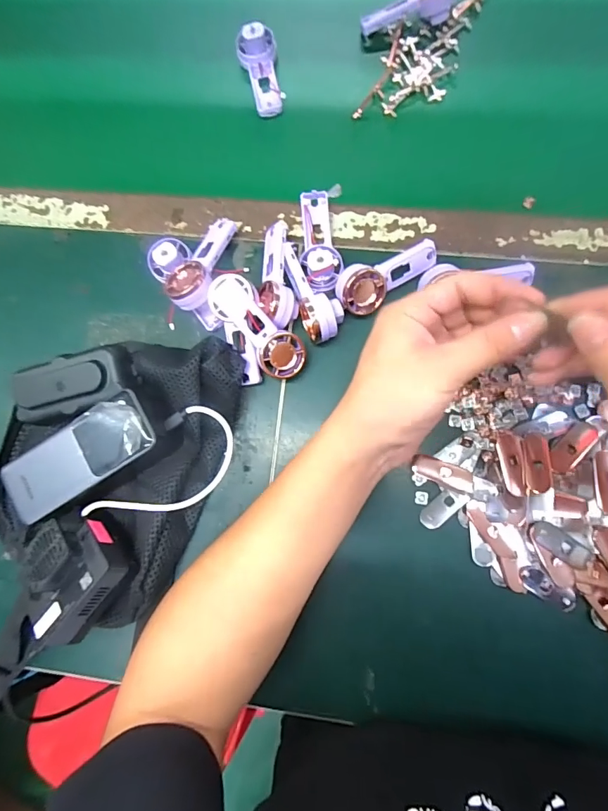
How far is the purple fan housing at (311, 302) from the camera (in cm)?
37.1
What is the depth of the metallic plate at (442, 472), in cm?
35.7
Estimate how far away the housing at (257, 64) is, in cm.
42.2
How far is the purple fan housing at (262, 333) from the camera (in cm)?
35.9
